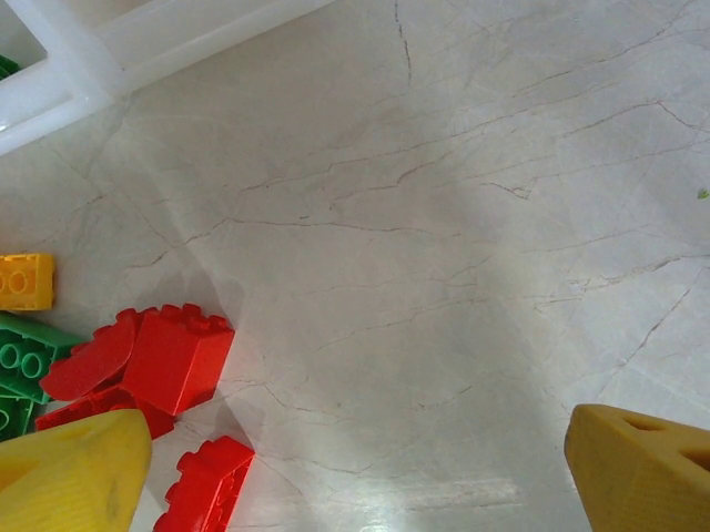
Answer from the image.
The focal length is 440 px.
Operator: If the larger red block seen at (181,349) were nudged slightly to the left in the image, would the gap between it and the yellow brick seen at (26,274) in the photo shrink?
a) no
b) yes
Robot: b
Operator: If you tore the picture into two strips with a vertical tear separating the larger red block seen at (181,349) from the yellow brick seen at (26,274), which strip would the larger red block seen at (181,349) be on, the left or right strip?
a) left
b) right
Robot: b
